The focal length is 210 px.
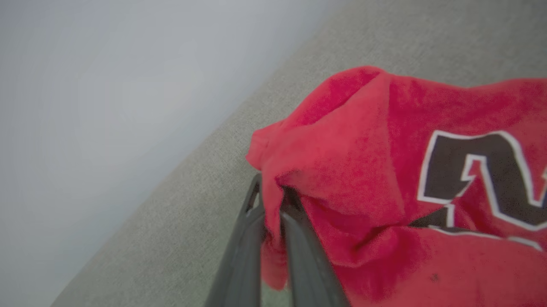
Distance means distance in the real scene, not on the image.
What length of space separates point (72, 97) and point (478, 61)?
0.40 meters

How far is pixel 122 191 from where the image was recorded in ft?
1.11

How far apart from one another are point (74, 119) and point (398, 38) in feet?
1.23

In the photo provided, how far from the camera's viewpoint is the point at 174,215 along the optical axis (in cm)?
22.9

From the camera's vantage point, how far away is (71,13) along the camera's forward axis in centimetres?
18.3

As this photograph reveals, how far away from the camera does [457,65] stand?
6.93 inches

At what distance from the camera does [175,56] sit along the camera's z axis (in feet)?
0.86

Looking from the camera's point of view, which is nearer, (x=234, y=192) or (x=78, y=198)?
(x=234, y=192)

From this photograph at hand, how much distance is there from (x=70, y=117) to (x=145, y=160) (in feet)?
0.38

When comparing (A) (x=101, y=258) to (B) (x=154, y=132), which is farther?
(B) (x=154, y=132)

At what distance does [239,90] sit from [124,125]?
0.18m

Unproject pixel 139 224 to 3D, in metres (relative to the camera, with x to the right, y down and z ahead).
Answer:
(-0.156, 0.090, 0.244)

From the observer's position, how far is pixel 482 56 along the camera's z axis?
171 millimetres

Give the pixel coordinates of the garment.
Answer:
(384,178)

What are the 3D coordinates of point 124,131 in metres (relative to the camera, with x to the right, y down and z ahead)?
(-0.200, -0.023, 0.282)

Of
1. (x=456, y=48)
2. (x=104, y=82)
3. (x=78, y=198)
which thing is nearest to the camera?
(x=456, y=48)

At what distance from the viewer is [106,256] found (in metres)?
0.24

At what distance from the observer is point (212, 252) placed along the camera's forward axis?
192 mm
